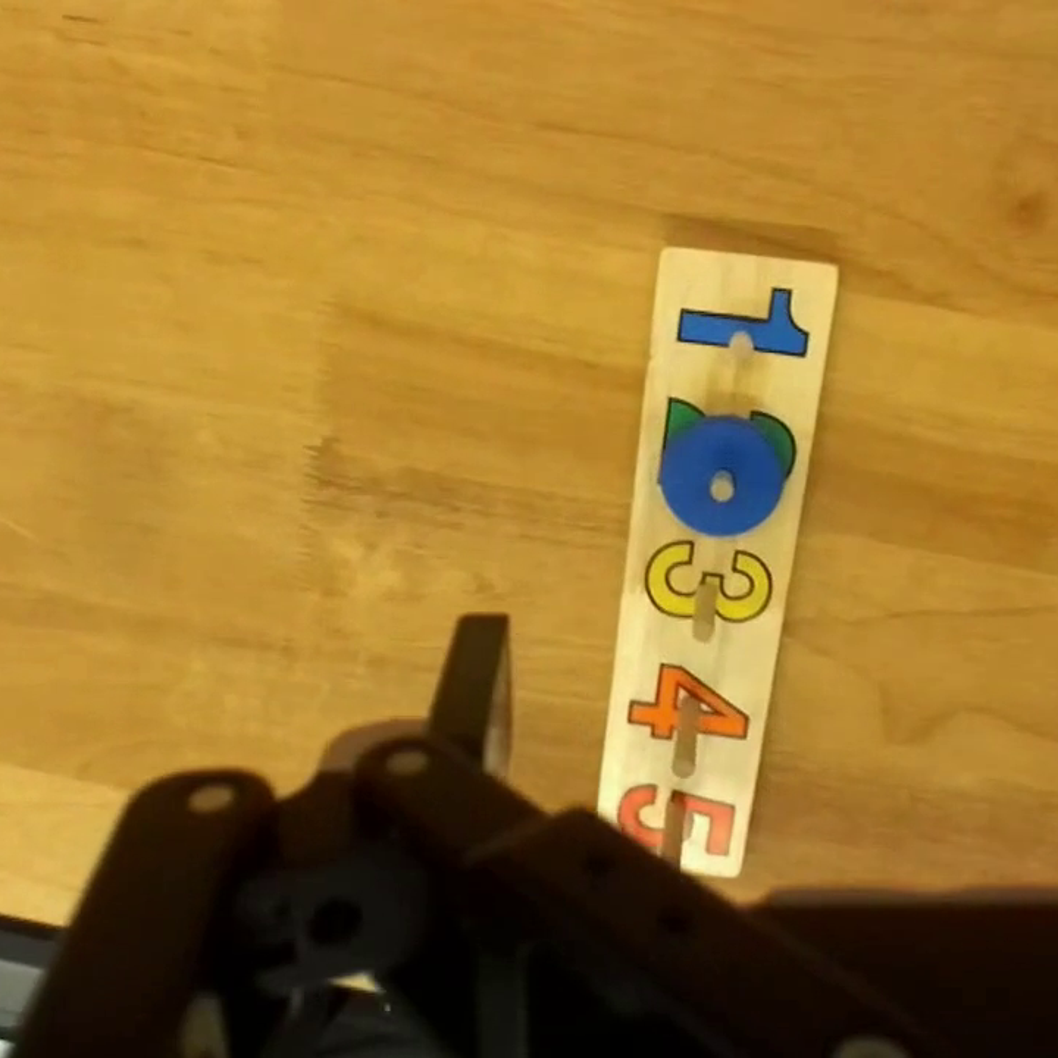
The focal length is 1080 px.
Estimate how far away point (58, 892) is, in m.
0.43
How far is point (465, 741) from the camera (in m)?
0.12
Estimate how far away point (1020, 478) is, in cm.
34.0
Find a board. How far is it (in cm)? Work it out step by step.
Pixel: (725, 766)
Opposite edges: (626, 550), (792, 573)
Apparent size = √((792 − 626)² + (573 − 550)²) = 168 px
True size ≈ 5.5 cm
Distance from the camera = focal length × true size ÷ apparent size = 1080 × 5.5 ÷ 168 = 35.4 cm
